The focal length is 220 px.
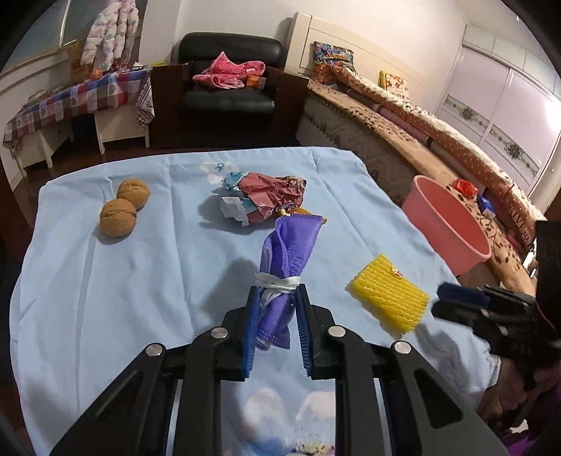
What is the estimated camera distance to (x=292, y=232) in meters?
0.147

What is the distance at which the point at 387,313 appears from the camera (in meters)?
0.177

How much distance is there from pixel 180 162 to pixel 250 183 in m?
0.117

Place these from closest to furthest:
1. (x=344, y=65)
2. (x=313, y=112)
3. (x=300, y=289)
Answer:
1. (x=300, y=289)
2. (x=313, y=112)
3. (x=344, y=65)

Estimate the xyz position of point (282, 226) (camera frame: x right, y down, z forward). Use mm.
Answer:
(2, -8, 149)

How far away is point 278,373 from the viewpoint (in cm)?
13.1

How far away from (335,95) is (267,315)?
1.305m

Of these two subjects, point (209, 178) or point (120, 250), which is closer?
point (120, 250)

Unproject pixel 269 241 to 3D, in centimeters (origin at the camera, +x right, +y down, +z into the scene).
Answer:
(-0.6, 0.2, 13.8)

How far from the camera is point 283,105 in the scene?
3.706 ft

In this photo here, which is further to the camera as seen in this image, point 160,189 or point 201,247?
point 160,189

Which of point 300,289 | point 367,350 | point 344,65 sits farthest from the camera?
point 344,65

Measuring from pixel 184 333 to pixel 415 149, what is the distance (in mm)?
858

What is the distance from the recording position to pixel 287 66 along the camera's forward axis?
4.496 ft

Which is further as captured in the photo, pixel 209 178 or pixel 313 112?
pixel 313 112

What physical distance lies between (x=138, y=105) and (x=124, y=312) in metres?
1.270

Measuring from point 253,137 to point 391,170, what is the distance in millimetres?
888

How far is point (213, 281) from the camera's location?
0.167 m

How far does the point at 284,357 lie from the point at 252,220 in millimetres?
123

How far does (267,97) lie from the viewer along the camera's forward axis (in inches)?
44.33

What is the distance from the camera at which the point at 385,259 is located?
0.213m

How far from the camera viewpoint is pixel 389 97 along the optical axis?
0.872m

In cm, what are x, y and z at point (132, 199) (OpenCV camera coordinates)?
(-14.5, -3.9, 17.7)
